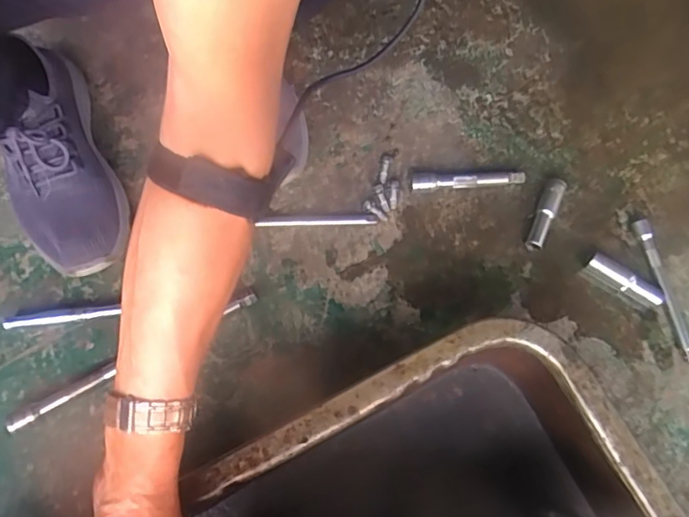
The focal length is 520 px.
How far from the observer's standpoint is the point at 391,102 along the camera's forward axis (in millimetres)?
602

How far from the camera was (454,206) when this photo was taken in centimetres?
56.8

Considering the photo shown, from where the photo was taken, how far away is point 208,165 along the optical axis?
275 millimetres

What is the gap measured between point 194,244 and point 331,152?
32.4 cm

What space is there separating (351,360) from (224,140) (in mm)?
302

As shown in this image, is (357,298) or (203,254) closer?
(203,254)

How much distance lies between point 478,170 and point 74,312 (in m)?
0.448

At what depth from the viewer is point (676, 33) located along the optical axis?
0.649 metres

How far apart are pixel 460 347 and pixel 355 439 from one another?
13.6 cm

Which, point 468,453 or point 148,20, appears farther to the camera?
point 148,20

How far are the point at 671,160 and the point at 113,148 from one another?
0.627m

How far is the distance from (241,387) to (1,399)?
0.230 m

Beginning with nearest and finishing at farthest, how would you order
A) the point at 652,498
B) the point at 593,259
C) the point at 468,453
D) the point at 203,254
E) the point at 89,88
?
the point at 203,254 < the point at 652,498 < the point at 468,453 < the point at 593,259 < the point at 89,88

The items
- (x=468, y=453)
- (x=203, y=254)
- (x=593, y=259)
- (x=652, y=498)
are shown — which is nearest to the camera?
(x=203, y=254)

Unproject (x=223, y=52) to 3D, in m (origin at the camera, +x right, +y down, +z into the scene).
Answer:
(-0.056, -0.095, 0.240)

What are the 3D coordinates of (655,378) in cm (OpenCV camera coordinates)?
(31.0, 11.9, 51.9)

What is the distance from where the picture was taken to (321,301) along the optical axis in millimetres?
534

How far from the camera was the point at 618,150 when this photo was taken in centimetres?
59.2

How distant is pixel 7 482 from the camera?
477 millimetres

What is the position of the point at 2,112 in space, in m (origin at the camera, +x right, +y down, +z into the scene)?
(-0.294, -0.125, 0.446)

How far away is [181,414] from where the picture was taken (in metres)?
0.315

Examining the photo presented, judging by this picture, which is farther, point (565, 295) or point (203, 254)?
point (565, 295)

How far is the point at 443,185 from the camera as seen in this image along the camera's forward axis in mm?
557
